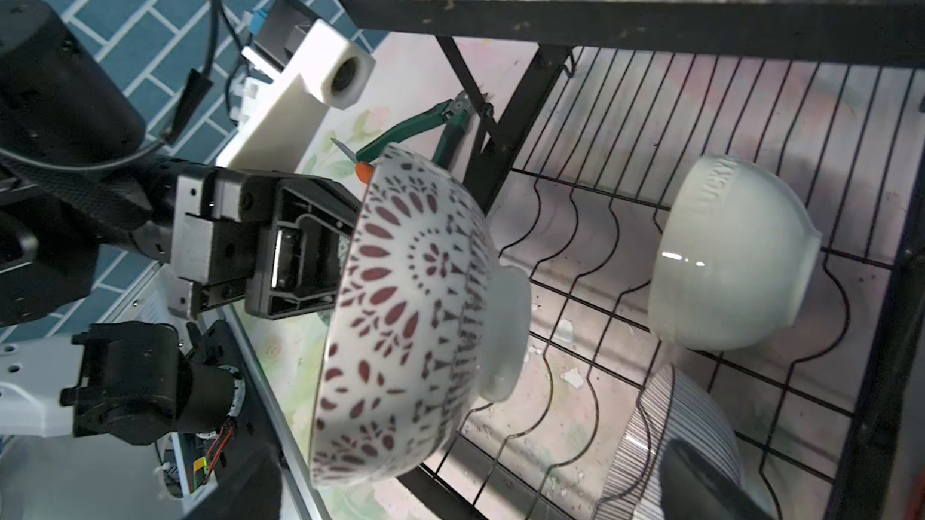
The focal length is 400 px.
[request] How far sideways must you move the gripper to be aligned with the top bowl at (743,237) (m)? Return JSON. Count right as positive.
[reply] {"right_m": 0.142}
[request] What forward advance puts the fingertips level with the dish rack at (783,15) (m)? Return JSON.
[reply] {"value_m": 0.049}
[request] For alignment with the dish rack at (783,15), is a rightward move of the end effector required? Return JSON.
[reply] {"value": true}
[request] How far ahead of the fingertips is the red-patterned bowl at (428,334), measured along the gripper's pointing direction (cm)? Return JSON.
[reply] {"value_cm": 2.3}
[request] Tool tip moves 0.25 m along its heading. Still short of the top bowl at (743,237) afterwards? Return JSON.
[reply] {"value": false}
